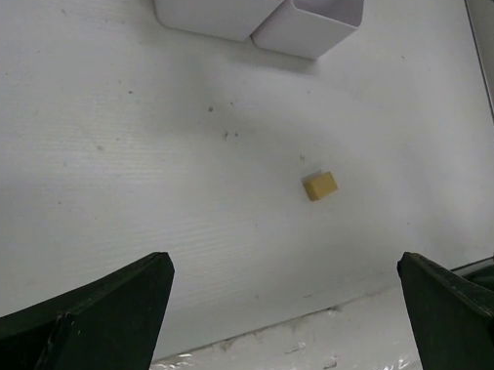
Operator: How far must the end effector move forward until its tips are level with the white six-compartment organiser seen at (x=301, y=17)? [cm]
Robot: I'd say 28.8 centimeters.
